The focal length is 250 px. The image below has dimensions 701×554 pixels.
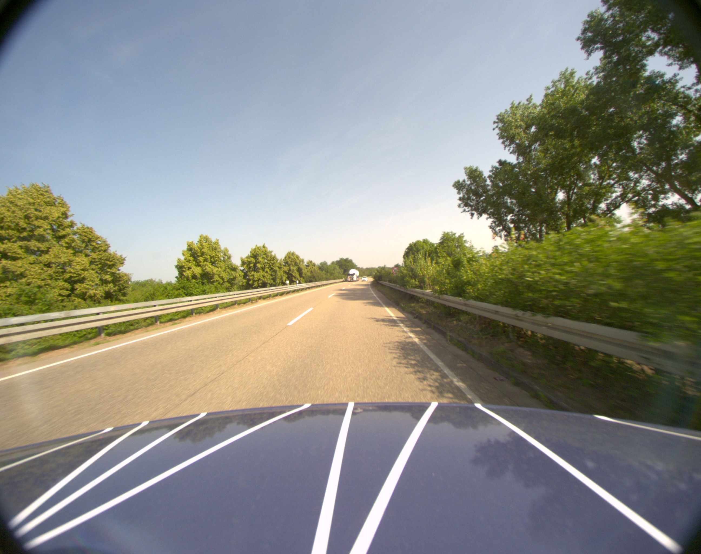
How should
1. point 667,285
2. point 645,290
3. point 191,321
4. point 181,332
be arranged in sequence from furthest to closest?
point 191,321, point 181,332, point 645,290, point 667,285

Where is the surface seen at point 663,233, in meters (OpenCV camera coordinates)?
(3.51, -0.53, 2.78)

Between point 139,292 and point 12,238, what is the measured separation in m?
6.41

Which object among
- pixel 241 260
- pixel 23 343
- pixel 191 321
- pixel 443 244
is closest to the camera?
pixel 23 343

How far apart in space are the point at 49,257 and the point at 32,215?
8.28 feet

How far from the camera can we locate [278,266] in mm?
45163

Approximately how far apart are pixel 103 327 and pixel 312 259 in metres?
68.9

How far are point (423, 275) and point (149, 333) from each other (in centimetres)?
1138

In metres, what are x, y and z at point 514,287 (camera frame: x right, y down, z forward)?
(2.52, 0.11, 3.81)

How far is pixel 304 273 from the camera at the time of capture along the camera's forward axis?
2330 inches

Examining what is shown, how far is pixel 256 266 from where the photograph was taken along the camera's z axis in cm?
4463

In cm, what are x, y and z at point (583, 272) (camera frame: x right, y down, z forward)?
(285, -9, 303)

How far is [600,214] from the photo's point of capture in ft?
82.5

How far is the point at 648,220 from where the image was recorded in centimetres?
1816

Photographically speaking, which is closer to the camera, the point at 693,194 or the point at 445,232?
the point at 693,194

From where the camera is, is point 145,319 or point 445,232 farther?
point 445,232

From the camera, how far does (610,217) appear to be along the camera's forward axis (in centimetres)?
2599

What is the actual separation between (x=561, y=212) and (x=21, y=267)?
4436 cm

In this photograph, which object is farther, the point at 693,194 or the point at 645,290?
the point at 693,194

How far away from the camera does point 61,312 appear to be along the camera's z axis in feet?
38.4

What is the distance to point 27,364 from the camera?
5.65 metres

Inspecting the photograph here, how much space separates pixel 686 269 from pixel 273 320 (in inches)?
402

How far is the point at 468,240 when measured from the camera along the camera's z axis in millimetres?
55843
